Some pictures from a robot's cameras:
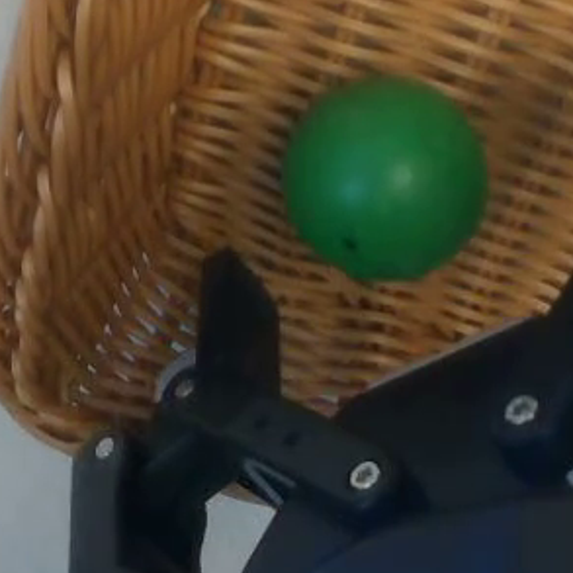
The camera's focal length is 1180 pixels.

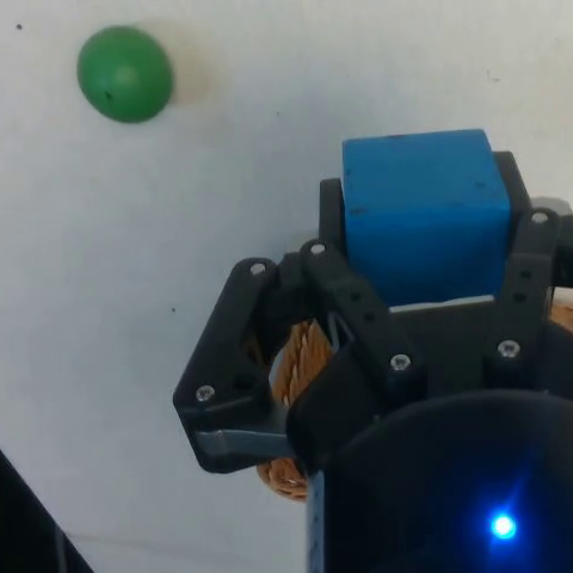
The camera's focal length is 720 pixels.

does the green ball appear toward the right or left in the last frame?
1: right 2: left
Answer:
2
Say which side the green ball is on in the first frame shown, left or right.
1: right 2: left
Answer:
1
